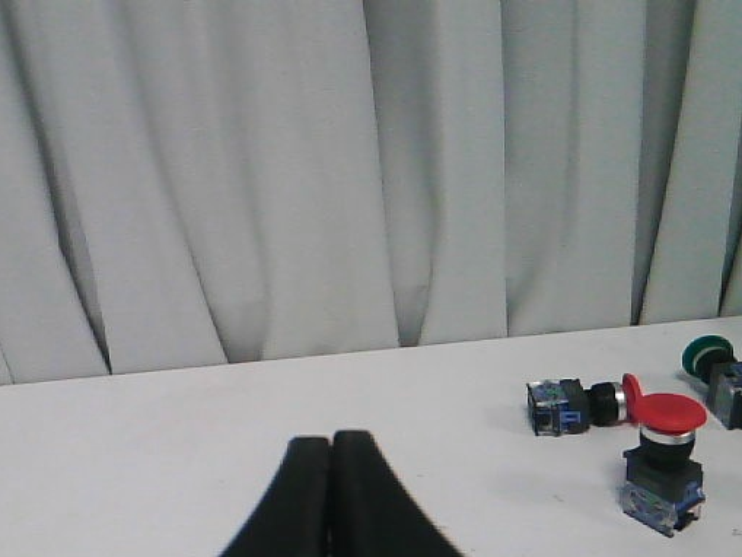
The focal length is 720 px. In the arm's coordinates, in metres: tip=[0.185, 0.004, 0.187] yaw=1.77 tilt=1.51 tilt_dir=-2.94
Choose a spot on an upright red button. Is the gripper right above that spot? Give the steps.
Upright red button: pixel (665, 457)
Where the gripper would land: (345, 525)
Gap right in the image ≈ 0.174 m
Gap up in the image ≈ 0.233 m
Image right, in the arm's axes = (cos(yaw), sin(yaw)) = (cos(1.77), sin(1.77)) = (-0.198, 0.980)
Image up, in the arm's axes = (-sin(yaw), cos(yaw)) = (-0.980, -0.198)
Move = gap right · image right + gap up · image up = 0.174 · (-0.198, 0.980) + 0.233 · (-0.980, -0.198) = (-0.263, 0.124) m
Goal = tip + move = (0.185, 0.004) + (-0.263, 0.124) = (-0.078, 0.128) m
Length of the move = √((-0.263)² + 0.124²) = 0.291 m
Lined up (within 0.02 m)? 0.291 ≥ 0.02, so no
